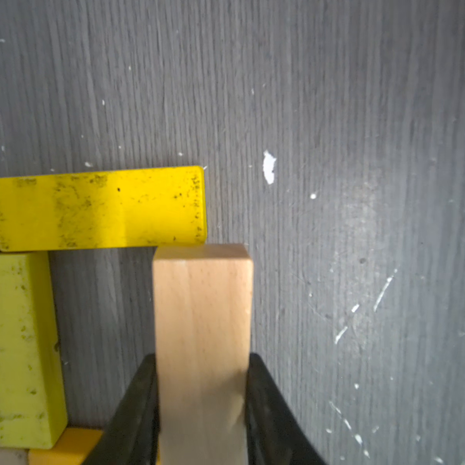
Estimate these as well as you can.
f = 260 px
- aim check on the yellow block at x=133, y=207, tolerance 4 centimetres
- No.
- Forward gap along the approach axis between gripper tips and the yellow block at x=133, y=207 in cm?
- 3.4 centimetres.
